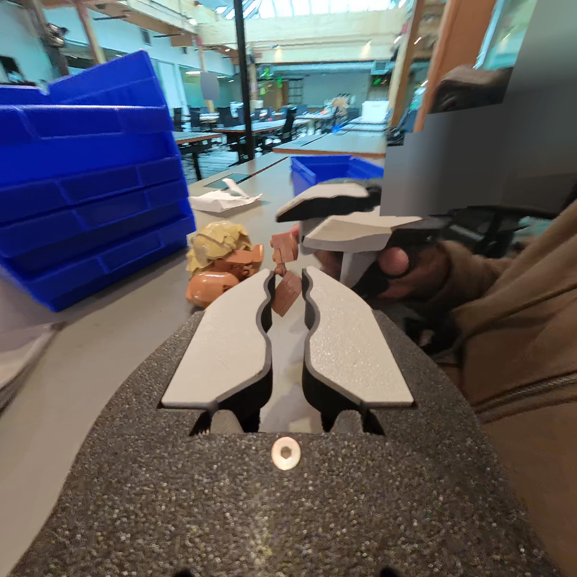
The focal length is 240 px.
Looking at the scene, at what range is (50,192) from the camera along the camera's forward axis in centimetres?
21.5

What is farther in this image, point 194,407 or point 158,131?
point 158,131

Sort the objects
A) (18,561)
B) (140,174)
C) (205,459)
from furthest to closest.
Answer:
(140,174)
(18,561)
(205,459)

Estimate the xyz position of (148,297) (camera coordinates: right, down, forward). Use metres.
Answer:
(-0.164, 0.010, 0.284)

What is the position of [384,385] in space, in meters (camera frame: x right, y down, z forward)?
(0.027, 0.027, 0.067)

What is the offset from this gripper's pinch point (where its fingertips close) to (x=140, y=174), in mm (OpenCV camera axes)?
(-167, -119, 130)

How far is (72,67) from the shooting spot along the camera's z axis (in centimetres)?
494.1

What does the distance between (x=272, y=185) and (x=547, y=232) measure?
90.3 centimetres

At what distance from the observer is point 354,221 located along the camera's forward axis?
0.146 metres

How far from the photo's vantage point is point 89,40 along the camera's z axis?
4.939 m

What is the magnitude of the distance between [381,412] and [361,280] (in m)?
0.145

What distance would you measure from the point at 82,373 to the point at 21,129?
19.9cm

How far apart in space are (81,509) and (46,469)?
16.7cm

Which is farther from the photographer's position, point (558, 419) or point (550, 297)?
point (550, 297)

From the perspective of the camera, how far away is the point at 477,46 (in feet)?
3.589

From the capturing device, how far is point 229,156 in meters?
4.907

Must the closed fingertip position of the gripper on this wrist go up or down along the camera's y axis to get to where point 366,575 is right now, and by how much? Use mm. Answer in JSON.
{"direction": "down", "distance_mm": 53}

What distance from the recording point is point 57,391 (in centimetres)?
19.0

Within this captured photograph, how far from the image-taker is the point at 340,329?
0.086 meters

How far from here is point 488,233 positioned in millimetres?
745

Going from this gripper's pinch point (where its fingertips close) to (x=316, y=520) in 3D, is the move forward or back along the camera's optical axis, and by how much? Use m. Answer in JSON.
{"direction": "back", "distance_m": 0.103}

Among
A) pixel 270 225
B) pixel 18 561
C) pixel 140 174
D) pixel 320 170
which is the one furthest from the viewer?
pixel 320 170

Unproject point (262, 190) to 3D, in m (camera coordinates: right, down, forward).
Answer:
(-0.098, -0.375, 0.923)

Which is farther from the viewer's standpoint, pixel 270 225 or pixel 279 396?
pixel 270 225

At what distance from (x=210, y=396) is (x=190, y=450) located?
1.5 centimetres

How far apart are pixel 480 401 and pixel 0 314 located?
452mm

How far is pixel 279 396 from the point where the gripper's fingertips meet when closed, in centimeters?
10.3
